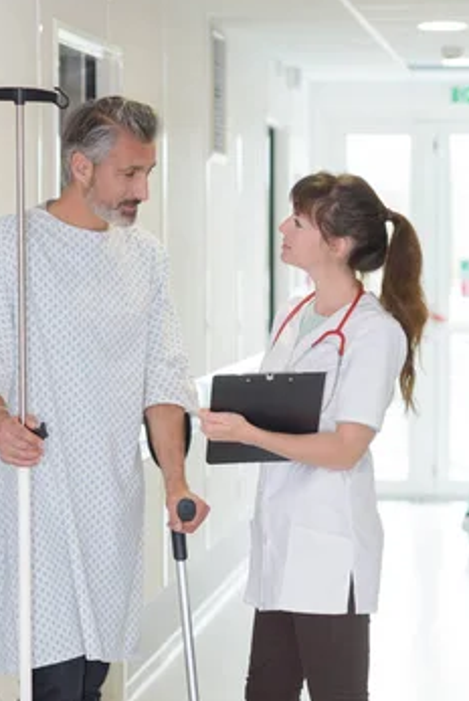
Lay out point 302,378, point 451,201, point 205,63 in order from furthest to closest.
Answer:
point 451,201 → point 205,63 → point 302,378

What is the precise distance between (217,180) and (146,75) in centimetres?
171

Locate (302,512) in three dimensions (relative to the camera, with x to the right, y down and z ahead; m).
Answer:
(0.14, 0.34, 4.28)

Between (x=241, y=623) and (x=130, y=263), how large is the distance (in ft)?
13.2

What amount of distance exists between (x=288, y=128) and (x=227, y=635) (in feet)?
13.0

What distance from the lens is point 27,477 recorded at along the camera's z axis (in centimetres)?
389

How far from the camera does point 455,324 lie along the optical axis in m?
12.2

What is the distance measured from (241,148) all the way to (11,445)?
560 cm

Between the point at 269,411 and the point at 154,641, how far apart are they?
10.1 feet

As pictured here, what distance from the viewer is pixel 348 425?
419cm

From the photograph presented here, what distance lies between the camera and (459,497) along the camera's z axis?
12123 millimetres

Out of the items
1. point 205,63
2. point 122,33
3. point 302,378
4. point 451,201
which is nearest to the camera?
point 302,378

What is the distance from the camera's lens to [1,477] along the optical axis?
163 inches

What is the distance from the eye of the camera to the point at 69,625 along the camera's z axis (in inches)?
163

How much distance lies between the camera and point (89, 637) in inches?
164

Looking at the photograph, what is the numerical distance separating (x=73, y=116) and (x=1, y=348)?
55cm

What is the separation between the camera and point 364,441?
13.8 ft

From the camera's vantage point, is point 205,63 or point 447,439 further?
point 447,439

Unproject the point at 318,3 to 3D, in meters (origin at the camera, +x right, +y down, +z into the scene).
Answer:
(0.32, -1.31, 7.80)

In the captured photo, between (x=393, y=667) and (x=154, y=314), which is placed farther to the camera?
(x=393, y=667)

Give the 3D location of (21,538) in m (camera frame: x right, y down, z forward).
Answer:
(-0.41, 0.36, 3.92)

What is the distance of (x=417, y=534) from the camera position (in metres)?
10.6

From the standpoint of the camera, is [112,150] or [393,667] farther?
[393,667]
